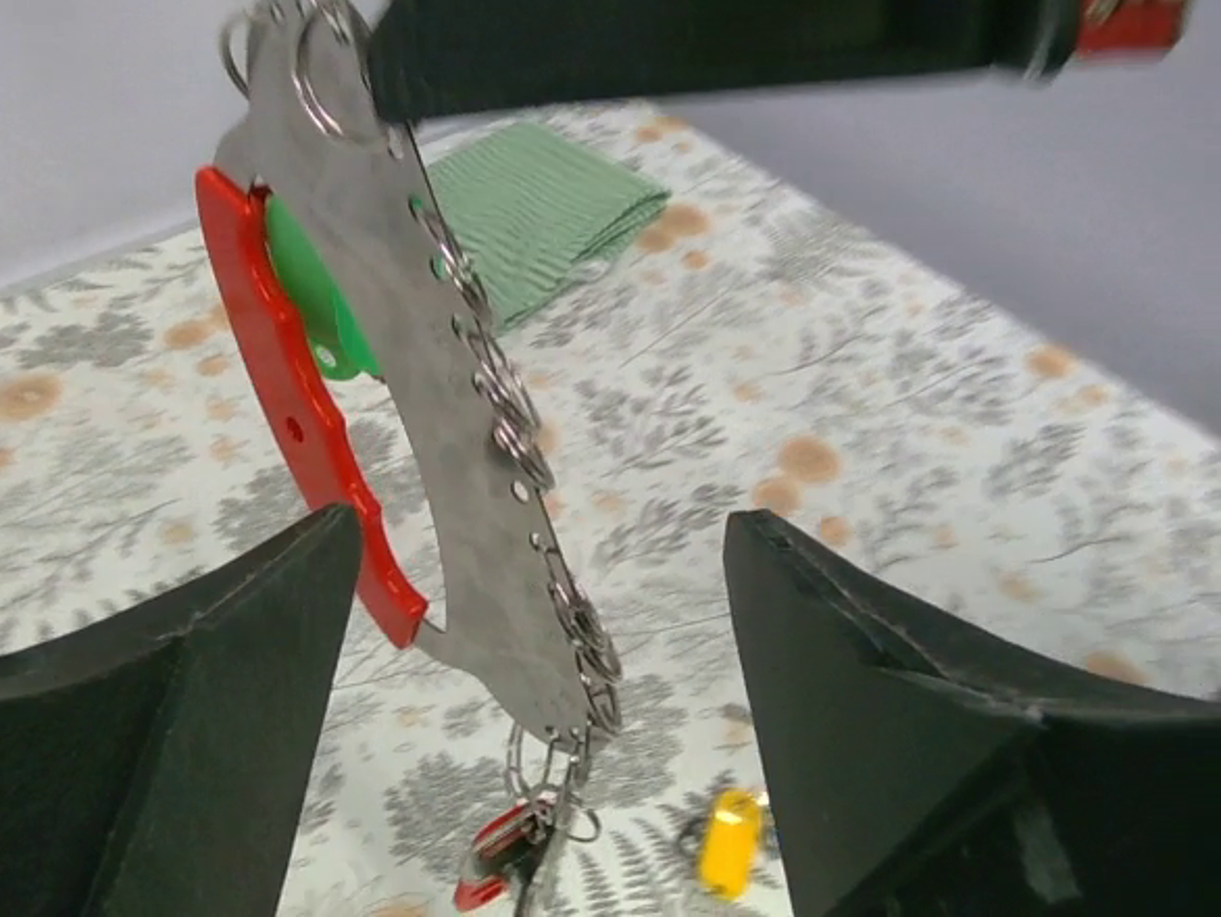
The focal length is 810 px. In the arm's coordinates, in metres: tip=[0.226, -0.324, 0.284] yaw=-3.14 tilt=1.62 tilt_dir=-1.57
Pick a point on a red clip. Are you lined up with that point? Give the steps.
Red clip: pixel (307, 422)
Going straight down, the gripper lands at: (538, 529)
Error right in the picture ≈ -0.050 m
Error up in the picture ≈ 0.033 m
Picture right, in the arm's axes = (cos(yaw), sin(yaw)) = (cos(-3.14), sin(-3.14)) = (-1.000, -0.002)
Picture up, in the arm's axes = (-sin(yaw), cos(yaw)) = (0.002, -1.000)
Move = error right × picture right + error up × picture up = -0.050 × (-1.000, -0.002) + 0.033 × (0.002, -1.000) = (0.050, -0.033) m
Target = tip + move = (0.226, -0.324) + (0.050, -0.033) = (0.276, -0.357) m
Length of the move = √(0.050² + (-0.033)²) = 0.060 m
Lined up (within 0.02 m)? 0.060 ≥ 0.02, so no
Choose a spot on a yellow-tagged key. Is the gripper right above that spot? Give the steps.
Yellow-tagged key: pixel (732, 838)
Going straight down, the gripper lands at: (538, 529)
Error right in the picture ≈ 0.104 m
Error up in the picture ≈ 0.023 m (measured in the arm's xy plane; from this camera angle, the point appears below the landing spot)
Picture right, in the arm's axes = (cos(yaw), sin(yaw)) = (cos(-3.14), sin(-3.14)) = (-1.000, -0.002)
Picture up, in the arm's axes = (-sin(yaw), cos(yaw)) = (0.002, -1.000)
Move = error right × picture right + error up × picture up = 0.104 × (-1.000, -0.002) + 0.023 × (0.002, -1.000) = (-0.104, -0.023) m
Target = tip + move = (0.226, -0.324) + (-0.104, -0.023) = (0.122, -0.347) m
Length of the move = √((-0.104)² + (-0.023)²) = 0.107 m
Lined up (within 0.02 m)? 0.107 ≥ 0.02, so no
